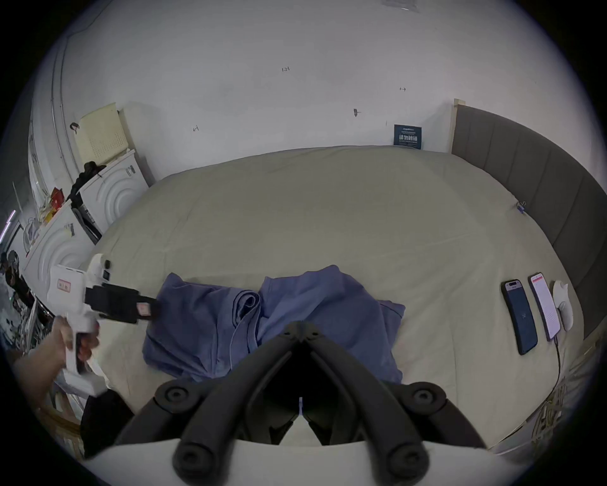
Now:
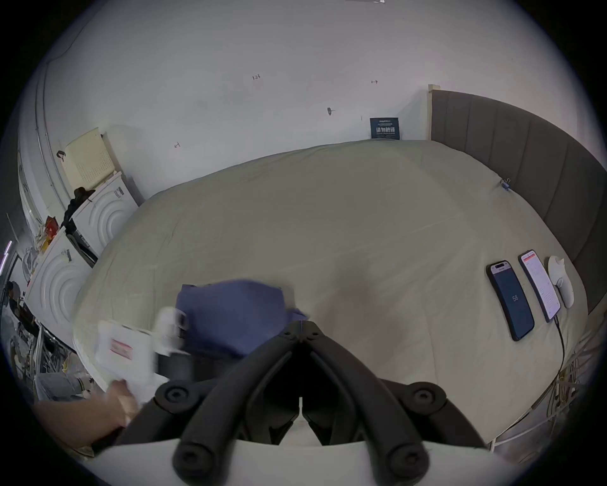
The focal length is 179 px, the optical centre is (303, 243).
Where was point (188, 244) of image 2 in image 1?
[204, 230]
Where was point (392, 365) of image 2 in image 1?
[417, 370]
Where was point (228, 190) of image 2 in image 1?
[248, 179]
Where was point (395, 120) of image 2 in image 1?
[419, 129]
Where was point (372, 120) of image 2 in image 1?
[396, 126]
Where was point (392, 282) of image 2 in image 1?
[420, 289]
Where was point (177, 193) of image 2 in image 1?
[191, 177]
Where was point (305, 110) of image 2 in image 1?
[331, 109]
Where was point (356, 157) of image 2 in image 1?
[380, 161]
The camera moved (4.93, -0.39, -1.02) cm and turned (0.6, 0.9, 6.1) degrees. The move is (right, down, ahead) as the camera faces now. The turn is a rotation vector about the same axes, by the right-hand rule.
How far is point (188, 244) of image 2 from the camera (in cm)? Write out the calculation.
In image 1: (204, 230)
Lens distortion: too large to triangulate
Depth by eye ~ 43.4 cm
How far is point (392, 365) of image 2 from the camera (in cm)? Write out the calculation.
In image 1: (417, 370)
Lens distortion: too large to triangulate
Depth by eye ~ 17.0 cm
